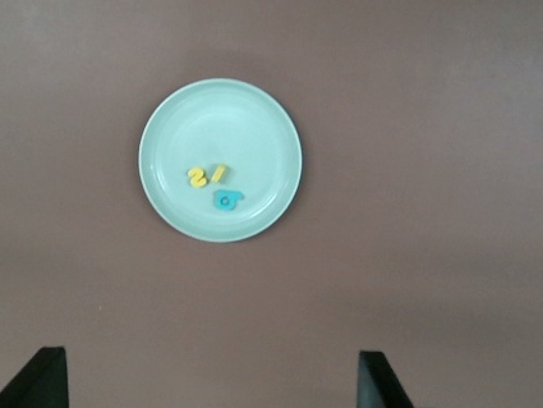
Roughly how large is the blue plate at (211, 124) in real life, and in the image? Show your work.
Physical span: about 19.9 cm
Opposite edges: (139, 159), (302, 159)
Apparent span = 302 - 139 = 163 px
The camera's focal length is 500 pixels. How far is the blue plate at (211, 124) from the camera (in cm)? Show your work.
Depth = focal length * physical span / apparent span = 500 * 19.9 / 163 = 61.0 cm
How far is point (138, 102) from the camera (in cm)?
62.2
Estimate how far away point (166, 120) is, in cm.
61.1
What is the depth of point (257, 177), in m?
0.624
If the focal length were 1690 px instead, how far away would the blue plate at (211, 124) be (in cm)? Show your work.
Depth = focal length * physical span / apparent span = 1690 * 19.9 / 163 = 206.3 cm
